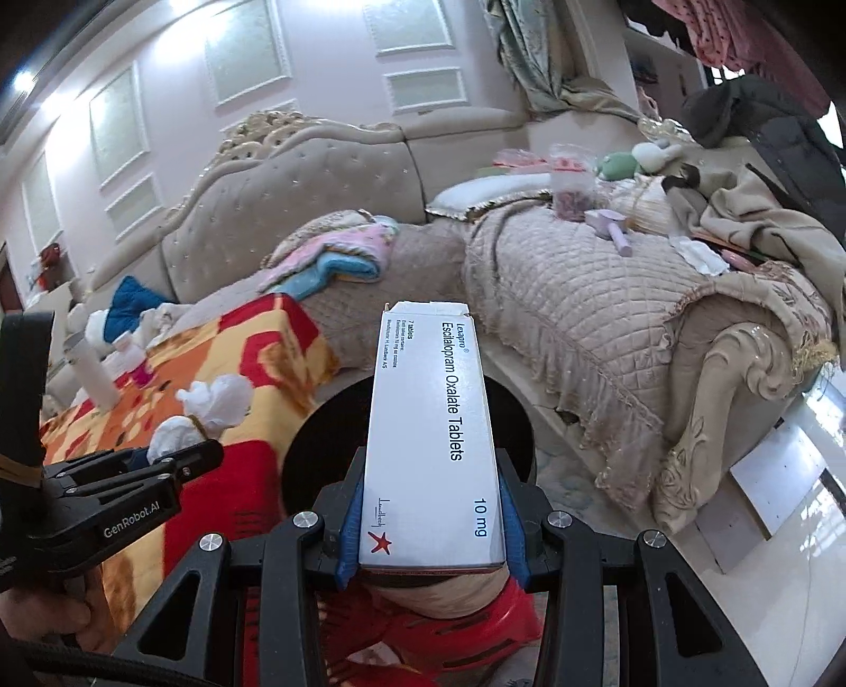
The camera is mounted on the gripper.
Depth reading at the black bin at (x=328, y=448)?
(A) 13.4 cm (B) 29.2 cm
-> (B) 29.2 cm
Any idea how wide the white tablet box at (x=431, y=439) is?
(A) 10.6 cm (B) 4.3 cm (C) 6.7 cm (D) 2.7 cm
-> (B) 4.3 cm
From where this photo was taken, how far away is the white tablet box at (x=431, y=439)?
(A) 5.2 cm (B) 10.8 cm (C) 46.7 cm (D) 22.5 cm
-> (B) 10.8 cm
